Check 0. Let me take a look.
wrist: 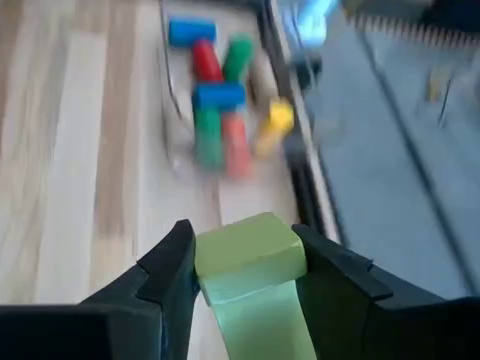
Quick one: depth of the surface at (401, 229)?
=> 1.53 m
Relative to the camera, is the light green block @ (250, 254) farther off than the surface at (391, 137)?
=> no
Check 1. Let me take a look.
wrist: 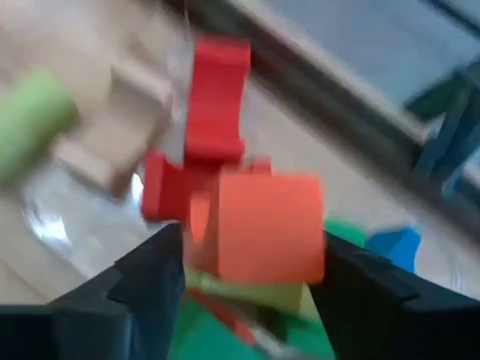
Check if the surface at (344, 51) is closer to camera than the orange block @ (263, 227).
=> no
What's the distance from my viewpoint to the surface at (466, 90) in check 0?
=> 2.31 m
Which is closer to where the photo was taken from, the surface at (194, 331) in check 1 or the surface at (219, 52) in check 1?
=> the surface at (194, 331) in check 1
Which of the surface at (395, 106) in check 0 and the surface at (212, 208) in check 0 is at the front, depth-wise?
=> the surface at (212, 208) in check 0
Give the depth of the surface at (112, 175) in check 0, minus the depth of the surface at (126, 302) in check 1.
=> 0.28 m
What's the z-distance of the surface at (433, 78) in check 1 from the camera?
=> 0.22 m
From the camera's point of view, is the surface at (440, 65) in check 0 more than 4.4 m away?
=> no
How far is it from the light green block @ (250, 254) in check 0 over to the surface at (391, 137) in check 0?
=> 1.92 m
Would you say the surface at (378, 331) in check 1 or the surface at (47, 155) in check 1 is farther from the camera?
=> the surface at (47, 155) in check 1
